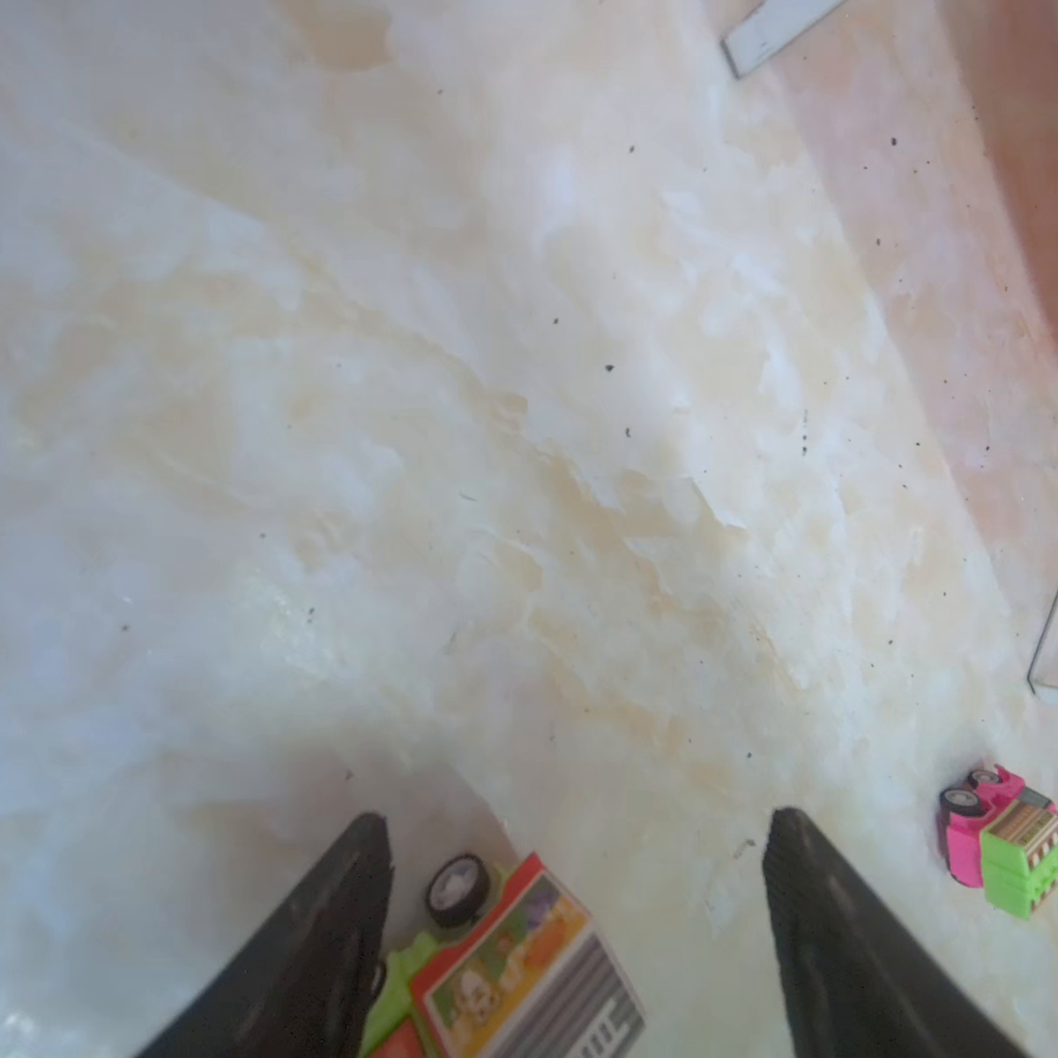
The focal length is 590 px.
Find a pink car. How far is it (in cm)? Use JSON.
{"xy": [1007, 857], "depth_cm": 20.5}
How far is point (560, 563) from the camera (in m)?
0.144
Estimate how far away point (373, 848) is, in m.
0.087
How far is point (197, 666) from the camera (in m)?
0.104
